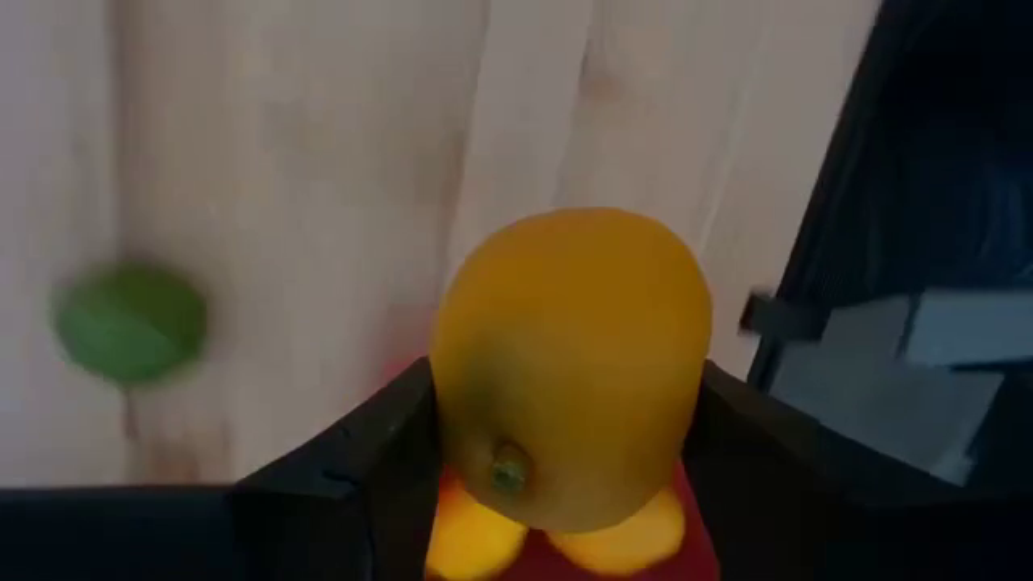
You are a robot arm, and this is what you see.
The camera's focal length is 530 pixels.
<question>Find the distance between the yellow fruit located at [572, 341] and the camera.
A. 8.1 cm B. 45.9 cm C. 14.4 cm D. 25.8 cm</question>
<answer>A. 8.1 cm</answer>
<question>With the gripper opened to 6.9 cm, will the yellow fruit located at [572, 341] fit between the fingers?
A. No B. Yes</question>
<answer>B. Yes</answer>
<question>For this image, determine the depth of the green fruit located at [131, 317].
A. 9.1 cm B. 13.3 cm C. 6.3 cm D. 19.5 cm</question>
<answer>D. 19.5 cm</answer>
